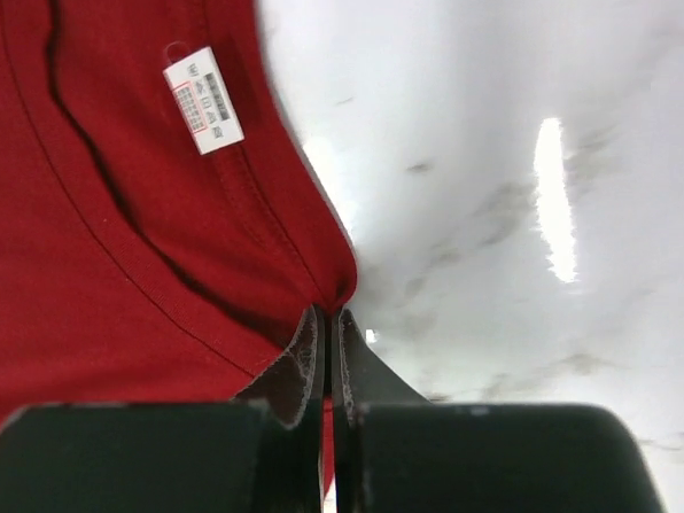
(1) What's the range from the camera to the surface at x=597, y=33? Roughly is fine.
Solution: 10 cm
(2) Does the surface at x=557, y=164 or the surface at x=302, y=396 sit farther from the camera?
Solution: the surface at x=557, y=164
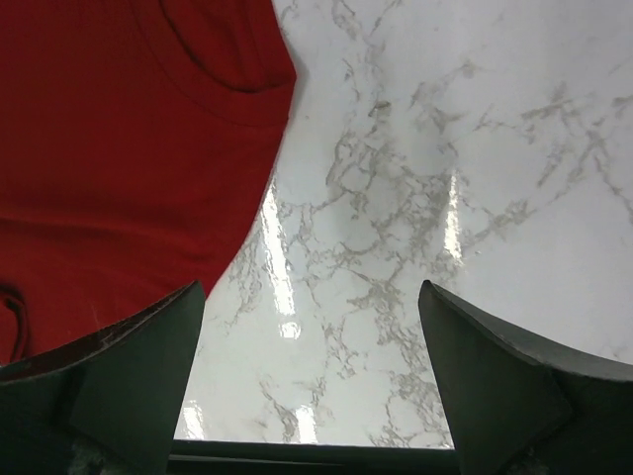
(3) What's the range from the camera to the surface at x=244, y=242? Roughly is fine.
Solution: 26 cm
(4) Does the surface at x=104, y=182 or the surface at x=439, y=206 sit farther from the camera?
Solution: the surface at x=104, y=182
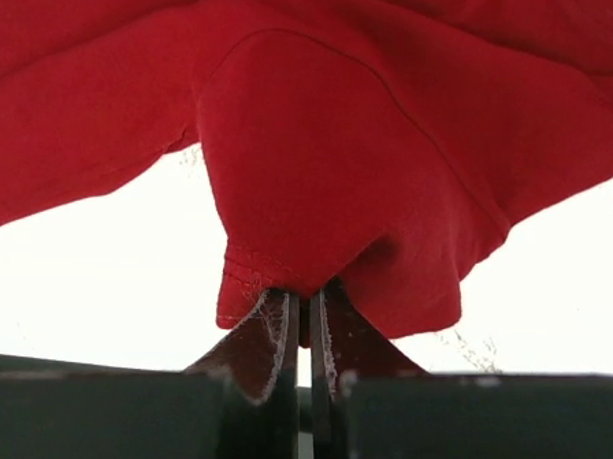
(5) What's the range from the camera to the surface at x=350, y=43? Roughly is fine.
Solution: 24 cm
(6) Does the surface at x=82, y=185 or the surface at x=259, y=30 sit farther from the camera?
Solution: the surface at x=82, y=185
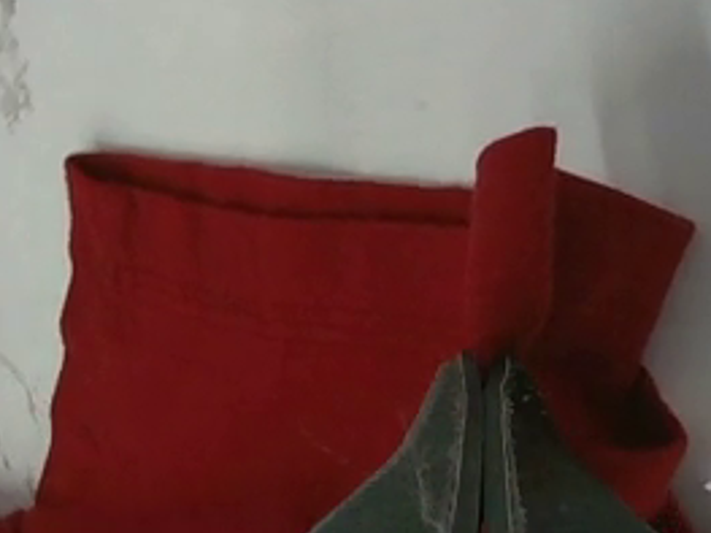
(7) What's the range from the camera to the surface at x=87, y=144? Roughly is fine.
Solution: 24 cm
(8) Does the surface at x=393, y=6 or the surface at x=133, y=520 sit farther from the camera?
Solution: the surface at x=133, y=520
